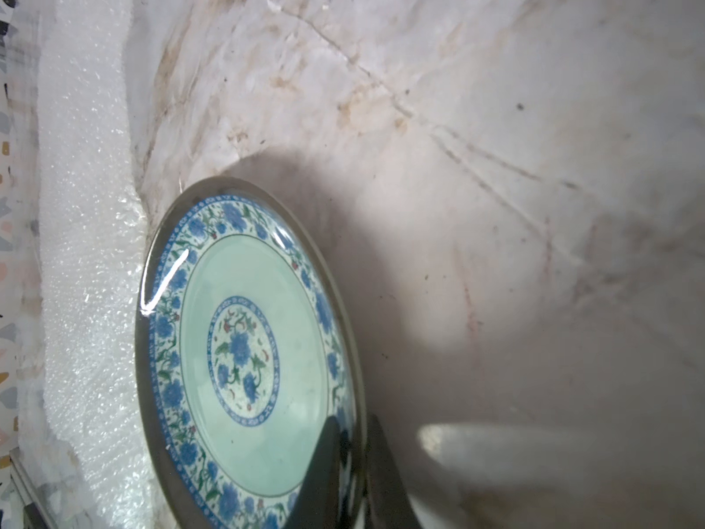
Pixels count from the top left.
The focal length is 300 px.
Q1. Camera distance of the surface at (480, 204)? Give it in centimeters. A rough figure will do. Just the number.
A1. 8

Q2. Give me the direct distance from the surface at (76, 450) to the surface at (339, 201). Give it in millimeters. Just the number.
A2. 390

